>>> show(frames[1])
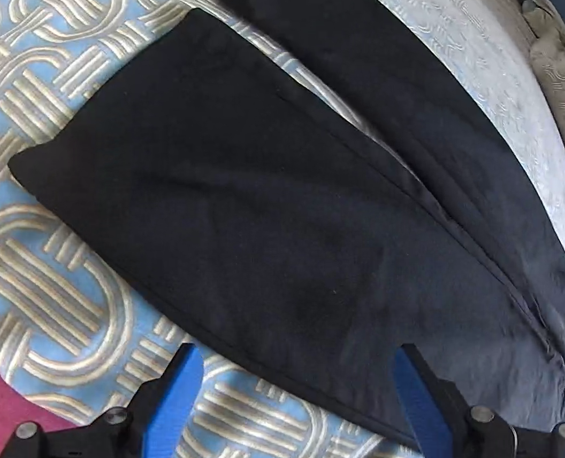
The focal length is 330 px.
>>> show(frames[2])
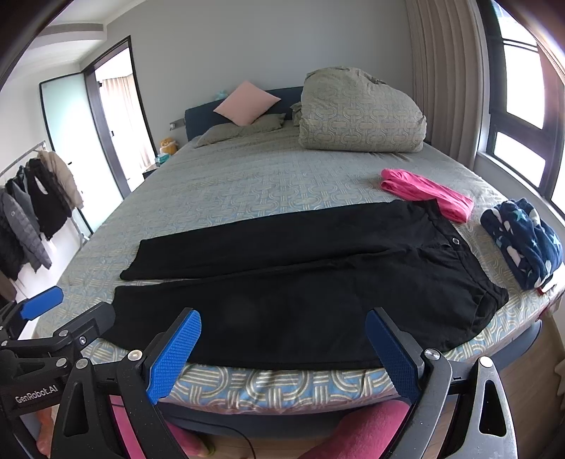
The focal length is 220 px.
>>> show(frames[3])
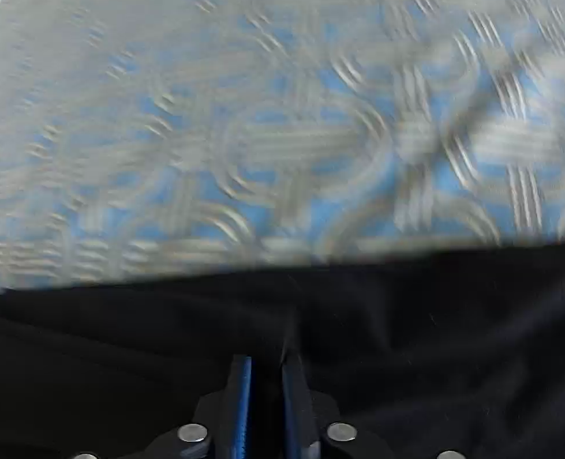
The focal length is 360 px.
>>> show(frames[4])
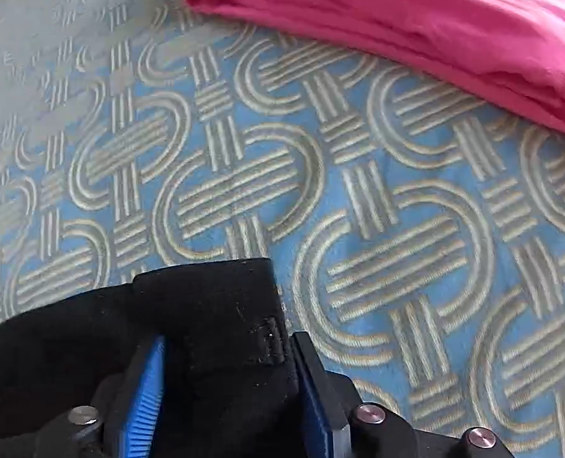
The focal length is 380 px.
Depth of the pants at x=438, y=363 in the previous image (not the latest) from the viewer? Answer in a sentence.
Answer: It's roughly 12.0 cm from the lens.
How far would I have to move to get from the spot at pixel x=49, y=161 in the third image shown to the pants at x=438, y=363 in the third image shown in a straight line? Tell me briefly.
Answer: 25.3 cm or so.
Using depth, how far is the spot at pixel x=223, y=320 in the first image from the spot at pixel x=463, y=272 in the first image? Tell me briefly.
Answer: Somewhere around 18.7 cm.
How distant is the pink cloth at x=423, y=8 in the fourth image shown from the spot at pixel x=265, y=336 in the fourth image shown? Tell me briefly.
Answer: Somewhere around 16.5 cm.
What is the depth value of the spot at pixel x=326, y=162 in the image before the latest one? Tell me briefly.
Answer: Estimated at 16.0 cm.
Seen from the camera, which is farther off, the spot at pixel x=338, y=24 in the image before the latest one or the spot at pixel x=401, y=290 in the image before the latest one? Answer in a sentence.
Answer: The spot at pixel x=338, y=24 in the image before the latest one is deeper.
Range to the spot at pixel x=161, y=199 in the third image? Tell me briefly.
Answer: 17.2 cm from the camera.
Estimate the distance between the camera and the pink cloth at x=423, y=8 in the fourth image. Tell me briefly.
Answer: 15.5 cm.
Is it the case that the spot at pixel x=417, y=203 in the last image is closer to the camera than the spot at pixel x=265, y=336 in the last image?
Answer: no
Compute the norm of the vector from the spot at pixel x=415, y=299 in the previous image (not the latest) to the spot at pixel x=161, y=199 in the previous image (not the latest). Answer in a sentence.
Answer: It comes to 12.7 cm.
